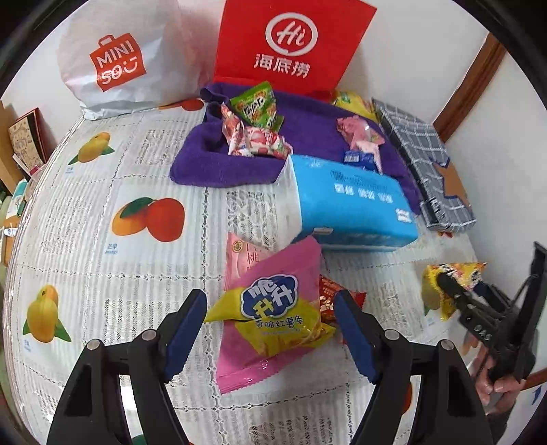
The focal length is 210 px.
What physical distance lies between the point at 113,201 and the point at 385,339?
10.43 inches

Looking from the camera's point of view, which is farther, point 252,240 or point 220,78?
point 220,78

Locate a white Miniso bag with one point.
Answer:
[116,58]

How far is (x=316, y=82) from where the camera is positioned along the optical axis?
29.9cm

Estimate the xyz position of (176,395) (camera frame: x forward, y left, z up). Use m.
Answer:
(0.124, 0.076, -0.128)

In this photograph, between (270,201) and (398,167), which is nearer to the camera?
(270,201)

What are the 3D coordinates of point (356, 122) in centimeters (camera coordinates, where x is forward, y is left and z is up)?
(30.7, -15.1, 20.2)

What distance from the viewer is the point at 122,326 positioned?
13.8 centimetres

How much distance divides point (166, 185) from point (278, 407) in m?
0.25

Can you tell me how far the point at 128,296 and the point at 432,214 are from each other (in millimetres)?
446

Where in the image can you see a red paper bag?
[290, 41]

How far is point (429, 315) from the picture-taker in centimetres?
21.5

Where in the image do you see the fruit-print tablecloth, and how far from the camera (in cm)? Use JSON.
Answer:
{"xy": [102, 205], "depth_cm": 18.1}

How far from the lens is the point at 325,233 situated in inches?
6.85

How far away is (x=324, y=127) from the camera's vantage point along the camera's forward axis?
0.34m

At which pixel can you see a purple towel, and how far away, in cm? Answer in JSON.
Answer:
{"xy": [307, 137], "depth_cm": 31.1}

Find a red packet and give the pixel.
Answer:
(330, 298)

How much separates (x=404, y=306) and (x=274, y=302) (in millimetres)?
198

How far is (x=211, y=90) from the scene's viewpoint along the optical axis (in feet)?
0.86

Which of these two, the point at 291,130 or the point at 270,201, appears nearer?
the point at 270,201

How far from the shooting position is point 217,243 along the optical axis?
0.651ft

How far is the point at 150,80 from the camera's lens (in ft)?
0.72

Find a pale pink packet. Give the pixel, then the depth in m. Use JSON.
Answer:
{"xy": [240, 258], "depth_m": 0.172}
